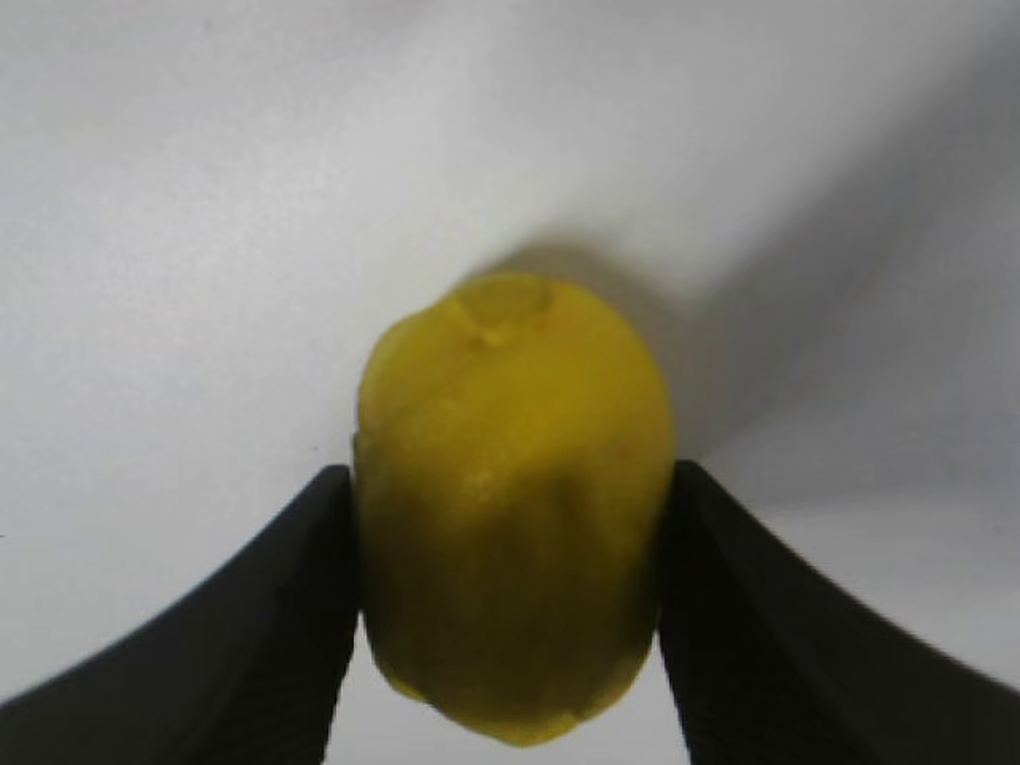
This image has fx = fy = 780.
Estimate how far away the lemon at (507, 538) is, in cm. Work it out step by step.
True span ≈ 6.2 cm
Endpoints: (493, 735), (528, 274)
Span in the image = √((528 - 493)² + (735 - 274)²) = 462 px
Depth = focal length · true span / span in the image = 780 · 6.2 / 462 = 10.5 cm
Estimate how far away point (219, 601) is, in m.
0.082
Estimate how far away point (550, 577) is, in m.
0.097
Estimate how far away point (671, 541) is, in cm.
11.0
